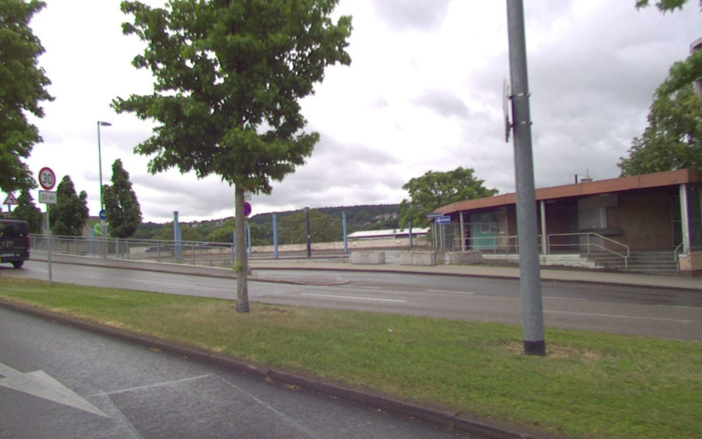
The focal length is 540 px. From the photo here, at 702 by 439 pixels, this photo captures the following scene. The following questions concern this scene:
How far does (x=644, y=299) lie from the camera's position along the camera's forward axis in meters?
15.5

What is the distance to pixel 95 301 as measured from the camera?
1033 cm

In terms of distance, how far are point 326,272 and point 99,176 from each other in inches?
566

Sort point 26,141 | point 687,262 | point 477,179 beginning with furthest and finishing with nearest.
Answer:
1. point 477,179
2. point 687,262
3. point 26,141

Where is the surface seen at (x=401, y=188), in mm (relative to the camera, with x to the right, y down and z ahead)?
(6117, -3634, 66059)

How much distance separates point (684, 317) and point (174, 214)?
4039 cm

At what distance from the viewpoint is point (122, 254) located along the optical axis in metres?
26.0

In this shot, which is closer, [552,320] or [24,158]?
[552,320]

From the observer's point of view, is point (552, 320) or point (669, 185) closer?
point (552, 320)

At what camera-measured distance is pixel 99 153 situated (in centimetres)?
3014

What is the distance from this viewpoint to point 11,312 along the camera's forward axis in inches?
364

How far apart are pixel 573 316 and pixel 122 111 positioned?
30.9 ft

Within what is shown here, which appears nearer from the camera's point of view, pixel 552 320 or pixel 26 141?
pixel 552 320

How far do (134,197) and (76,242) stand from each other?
408 centimetres

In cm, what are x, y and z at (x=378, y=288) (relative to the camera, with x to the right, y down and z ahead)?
(88, 219, 1767)

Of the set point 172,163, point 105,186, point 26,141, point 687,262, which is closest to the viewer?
point 172,163

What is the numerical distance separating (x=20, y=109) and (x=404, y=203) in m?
51.3

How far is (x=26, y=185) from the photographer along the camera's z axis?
14.7m

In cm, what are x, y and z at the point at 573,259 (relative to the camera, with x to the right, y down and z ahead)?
(969, 172, 2403)

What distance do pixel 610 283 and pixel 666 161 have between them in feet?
56.2

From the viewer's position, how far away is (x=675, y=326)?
399 inches

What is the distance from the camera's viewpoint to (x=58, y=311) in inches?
343

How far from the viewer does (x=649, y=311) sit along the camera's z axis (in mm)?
12573
